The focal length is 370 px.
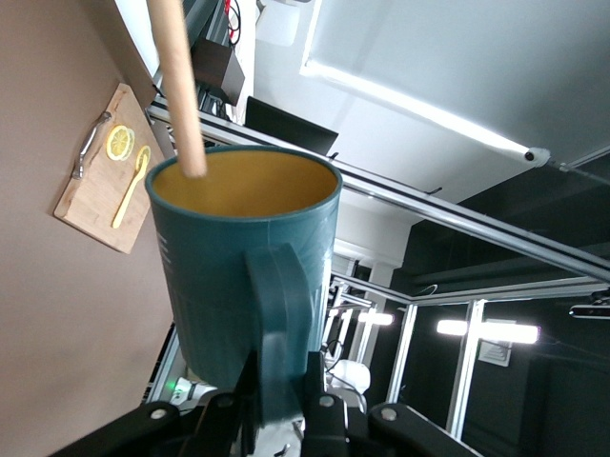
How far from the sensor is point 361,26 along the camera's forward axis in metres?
2.665

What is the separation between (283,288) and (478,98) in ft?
11.212

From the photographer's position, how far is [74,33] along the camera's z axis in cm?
45.4

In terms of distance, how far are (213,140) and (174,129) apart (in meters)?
0.657

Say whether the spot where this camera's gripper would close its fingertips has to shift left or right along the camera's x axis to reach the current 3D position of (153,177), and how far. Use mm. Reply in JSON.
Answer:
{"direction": "left", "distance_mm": 48}

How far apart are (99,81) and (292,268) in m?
0.568

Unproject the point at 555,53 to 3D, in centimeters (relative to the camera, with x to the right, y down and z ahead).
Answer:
(160.9, -116.4, 238.4)

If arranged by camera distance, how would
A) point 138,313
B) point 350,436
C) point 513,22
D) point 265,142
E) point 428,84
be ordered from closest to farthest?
1. point 350,436
2. point 265,142
3. point 138,313
4. point 513,22
5. point 428,84

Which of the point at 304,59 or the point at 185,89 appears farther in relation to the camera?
the point at 304,59

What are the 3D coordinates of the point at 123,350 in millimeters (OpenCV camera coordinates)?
(-576, 370, 1146)

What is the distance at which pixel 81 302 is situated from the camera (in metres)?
0.725

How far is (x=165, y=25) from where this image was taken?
0.111 meters

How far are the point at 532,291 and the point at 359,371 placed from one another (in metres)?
0.589

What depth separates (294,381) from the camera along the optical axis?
5.18 inches

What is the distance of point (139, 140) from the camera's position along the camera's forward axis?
708 mm

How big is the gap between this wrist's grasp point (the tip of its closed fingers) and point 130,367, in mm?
1361

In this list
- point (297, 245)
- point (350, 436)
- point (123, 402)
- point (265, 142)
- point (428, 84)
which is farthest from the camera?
point (428, 84)

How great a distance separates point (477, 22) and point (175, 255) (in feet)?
9.273

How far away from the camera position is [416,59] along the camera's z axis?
281.8 centimetres

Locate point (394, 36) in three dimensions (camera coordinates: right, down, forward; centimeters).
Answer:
(62.6, -142.3, 266.4)

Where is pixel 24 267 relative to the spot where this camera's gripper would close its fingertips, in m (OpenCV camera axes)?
(-0.383, -0.014, 0.343)

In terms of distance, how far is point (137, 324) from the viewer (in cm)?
120.7

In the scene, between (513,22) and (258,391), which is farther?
(513,22)

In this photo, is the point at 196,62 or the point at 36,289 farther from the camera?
the point at 196,62

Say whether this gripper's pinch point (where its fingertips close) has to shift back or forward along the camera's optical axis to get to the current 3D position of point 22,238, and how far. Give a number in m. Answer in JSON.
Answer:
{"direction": "forward", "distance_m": 0.318}

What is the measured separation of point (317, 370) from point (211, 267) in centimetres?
5.7

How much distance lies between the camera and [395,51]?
2.808 m
